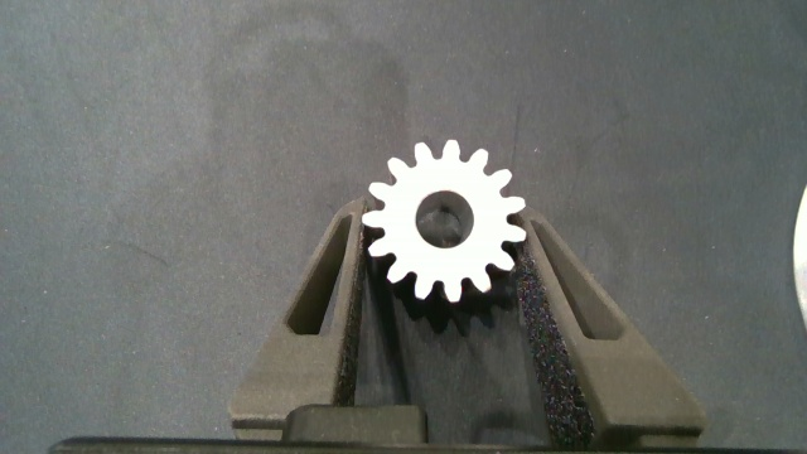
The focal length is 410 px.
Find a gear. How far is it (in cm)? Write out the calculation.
Position in the image: (444, 187)
Opposite edges: (416, 164), (479, 291)
Size in the image = √((479 - 416)² + (291 - 164)²) = 142 px
True size ≈ 3.8 cm
Distance = focal length · true size / size in the image = 410 · 3.8 / 142 = 11.0 cm
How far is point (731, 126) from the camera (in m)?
0.138
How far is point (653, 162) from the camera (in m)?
0.137
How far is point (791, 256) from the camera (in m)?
0.134
